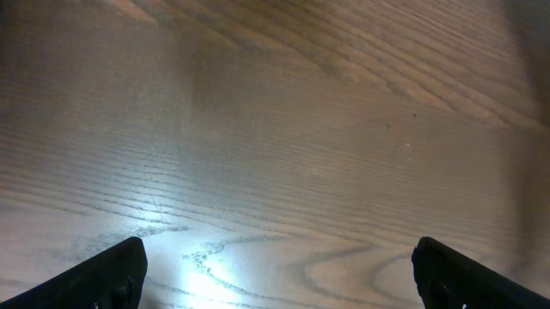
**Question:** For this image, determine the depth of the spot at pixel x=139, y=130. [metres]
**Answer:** Its depth is about 0.254 m.

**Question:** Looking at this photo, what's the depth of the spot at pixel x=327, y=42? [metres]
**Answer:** Close to 0.289 m.

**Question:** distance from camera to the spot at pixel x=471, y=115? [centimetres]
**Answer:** 35.2 cm or so.

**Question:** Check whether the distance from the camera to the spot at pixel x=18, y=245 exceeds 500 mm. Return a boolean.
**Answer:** False

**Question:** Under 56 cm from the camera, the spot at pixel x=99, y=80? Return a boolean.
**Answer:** True

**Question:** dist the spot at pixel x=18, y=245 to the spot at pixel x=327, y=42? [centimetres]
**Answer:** Estimated: 34.3 cm.

